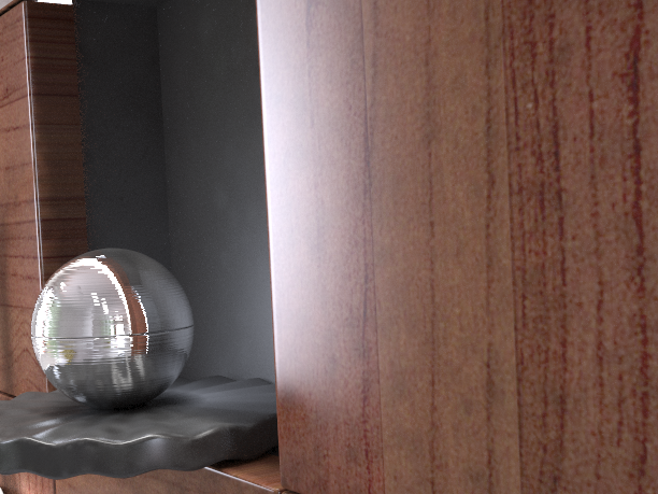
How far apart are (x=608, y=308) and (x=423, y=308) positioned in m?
0.09

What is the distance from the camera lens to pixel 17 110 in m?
0.75

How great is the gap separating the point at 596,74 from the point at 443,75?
0.23 feet

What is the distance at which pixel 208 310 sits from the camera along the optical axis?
0.75 meters

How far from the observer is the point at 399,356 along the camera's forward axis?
0.40 m

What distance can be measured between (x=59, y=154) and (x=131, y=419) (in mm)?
268

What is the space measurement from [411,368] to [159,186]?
1.47 feet

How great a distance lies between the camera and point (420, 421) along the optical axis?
1.28ft

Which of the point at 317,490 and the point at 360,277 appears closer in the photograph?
the point at 360,277

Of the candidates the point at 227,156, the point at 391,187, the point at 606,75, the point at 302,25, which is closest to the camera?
the point at 606,75

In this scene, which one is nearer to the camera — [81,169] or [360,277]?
[360,277]

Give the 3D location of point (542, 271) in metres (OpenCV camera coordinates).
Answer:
(0.07, 0.01, 0.34)

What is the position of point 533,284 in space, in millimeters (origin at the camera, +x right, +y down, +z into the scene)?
(71, 13, 340)

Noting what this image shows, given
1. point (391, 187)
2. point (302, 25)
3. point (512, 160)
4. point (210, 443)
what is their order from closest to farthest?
point (512, 160), point (391, 187), point (302, 25), point (210, 443)

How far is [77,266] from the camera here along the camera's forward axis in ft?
1.88

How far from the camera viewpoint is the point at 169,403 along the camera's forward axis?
60cm

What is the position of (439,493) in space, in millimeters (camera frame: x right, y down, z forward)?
(44, 99, 383)

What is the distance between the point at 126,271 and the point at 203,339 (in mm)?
202

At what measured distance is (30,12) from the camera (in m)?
0.72

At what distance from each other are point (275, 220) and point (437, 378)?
0.42 feet

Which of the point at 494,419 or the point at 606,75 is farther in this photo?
the point at 494,419

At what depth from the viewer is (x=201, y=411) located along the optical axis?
1.87 feet

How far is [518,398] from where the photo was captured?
0.35m
